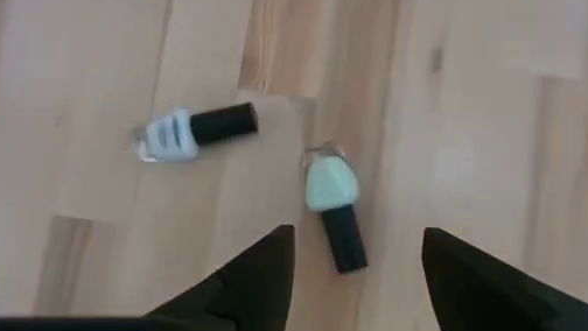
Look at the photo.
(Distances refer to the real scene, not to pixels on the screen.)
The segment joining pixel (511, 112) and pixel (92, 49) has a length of 23.6 centimeters.
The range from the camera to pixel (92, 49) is 22.7 centimeters.
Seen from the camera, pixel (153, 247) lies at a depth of 21.0 centimeters.
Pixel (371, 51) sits 20.6 centimeters from the camera.
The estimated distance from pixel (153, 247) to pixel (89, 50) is 11.9 centimeters.
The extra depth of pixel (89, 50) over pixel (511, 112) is 3.4 centimeters.
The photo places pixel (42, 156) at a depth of 22.4 centimeters.
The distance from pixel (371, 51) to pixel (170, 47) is 11.3 centimeters.
